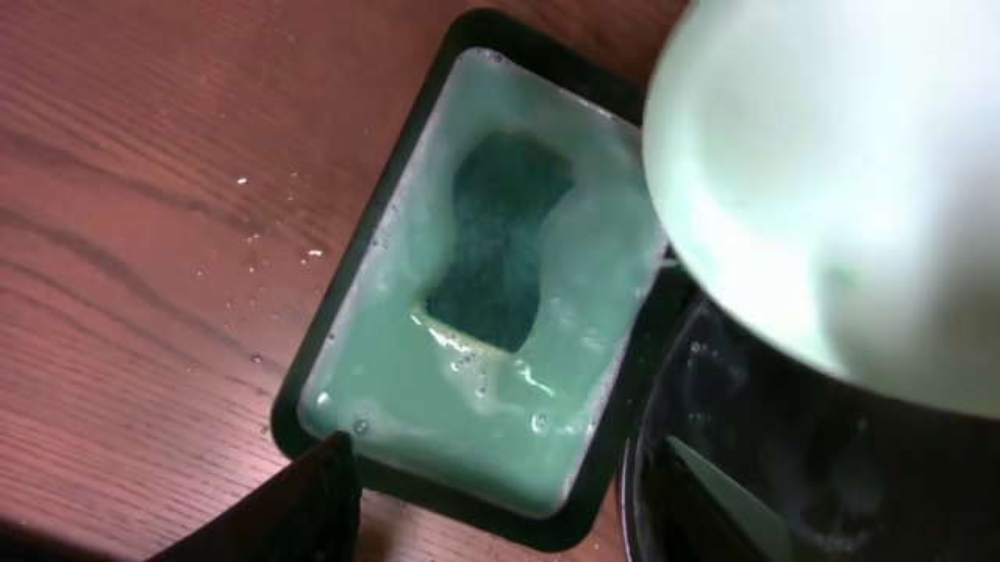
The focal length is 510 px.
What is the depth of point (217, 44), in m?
0.296
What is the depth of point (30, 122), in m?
0.278
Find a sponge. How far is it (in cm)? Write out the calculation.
Location: (511, 177)
Opposite edges: (470, 336), (526, 134)
Size in the image = sqrt((526 - 470)^2 + (336 - 134)^2) = 210 px
Physical size ≈ 13.0 cm
Depth = focal length * physical size / size in the image = 510 * 13.0 / 210 = 31.6 cm
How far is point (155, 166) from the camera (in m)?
0.288
